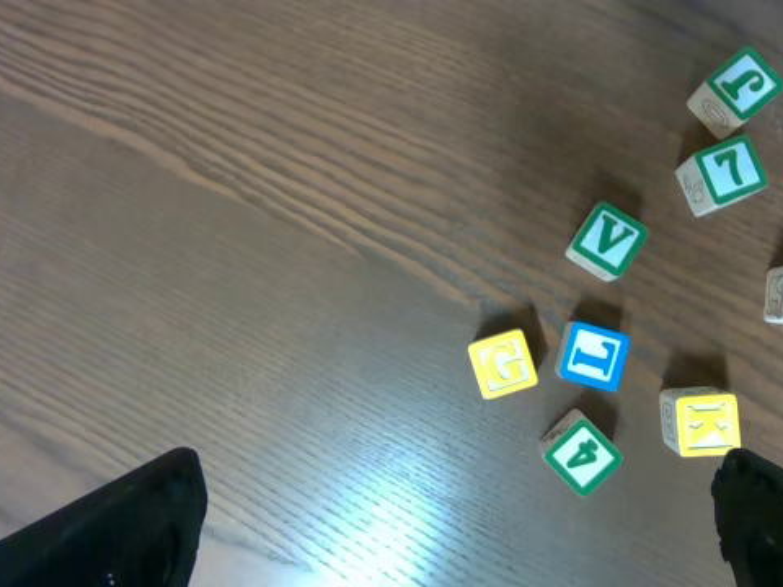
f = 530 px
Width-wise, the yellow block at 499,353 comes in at 3.0 cm.
